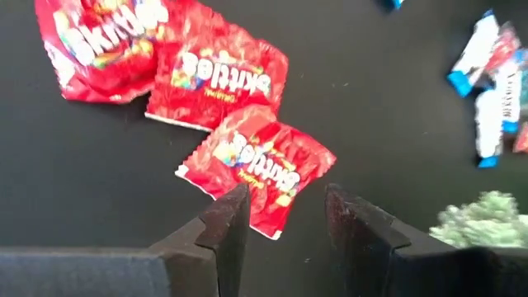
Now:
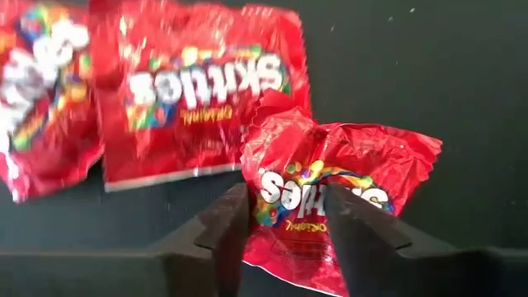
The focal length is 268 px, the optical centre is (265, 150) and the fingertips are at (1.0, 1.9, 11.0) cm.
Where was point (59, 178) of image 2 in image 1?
[109, 96]
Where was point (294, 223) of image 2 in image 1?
[245, 173]
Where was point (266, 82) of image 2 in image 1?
[259, 90]
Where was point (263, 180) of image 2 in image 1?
[234, 137]
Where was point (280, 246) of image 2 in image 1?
[230, 182]
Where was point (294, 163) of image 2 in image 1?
[256, 137]
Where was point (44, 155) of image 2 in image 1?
[111, 77]
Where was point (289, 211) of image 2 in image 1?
[243, 163]
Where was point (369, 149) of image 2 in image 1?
[299, 148]
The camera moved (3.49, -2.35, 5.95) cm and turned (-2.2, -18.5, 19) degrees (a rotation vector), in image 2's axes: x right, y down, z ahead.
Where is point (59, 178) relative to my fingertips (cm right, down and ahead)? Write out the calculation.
Same point in image 1: (109, 96)
Lens distortion: small
Without the rotation = (109, 96) rotated by (2.2, 18.5, -19) degrees = (199, 127)
Disparity in x = 199 − 59 = 140 px
Pixels from centre = 199 − 265 = -66 px
Depth = (focal length × move right − pixels from centre × move ahead) ÷ disparity = (268 × 3.49 − (-66) × 5.95) ÷ 140 = (935.32 − (-392.7)) ÷ 140 = 1328.02 ÷ 140 = 9.5 cm
Right of the camera = (x − centre x) × depth ÷ focal length = (59 − 265) × 9.5 ÷ 268 = -7.3 cm
Down from the camera = (y − centre y) × depth ÷ focal length = (178 − 150) × 9.5 ÷ 268 = 1.0 cm
From the fingertips = (right, down, depth) − fingertips = (-7.3, 1.0, 9.5) − (1.0, 1.9, 11.0) = (-8.3, -0.9, -1.5) cm
Would closing now pinch that exact spot? no
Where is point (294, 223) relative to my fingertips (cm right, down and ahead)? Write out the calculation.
Same point in image 1: (245, 173)
Lens distortion: small
Without the rotation = (245, 173) rotated by (2.2, 18.5, -19) degrees = (339, 154)
Disparity in y = 154 − 223 = -69 px
Pixels from centre = 154 − 150 = 4 px
Depth = (focal length × move down − pixels from centre × move ahead) ÷ disparity = (268 × (-2.35) − 4 × 5.95) ÷ (-69) = (-629.8 − 23.8) ÷ (-69) = -653.6 ÷ (-69) = 9.5 cm
Right of the camera = (x − centre x) × depth ÷ focal length = (294 − 265) × 9.5 ÷ 268 = 1.0 cm
Down from the camera = (y − centre y) × depth ÷ focal length = (223 − 150) × 9.5 ÷ 268 = 2.6 cm
From the fingertips = (right, down, depth) − fingertips = (1.0, 2.6, 9.5) − (1.0, 1.9, 11.0) = (0.0, 0.7, -1.5) cm
Would closing now pinch that exact spot? yes
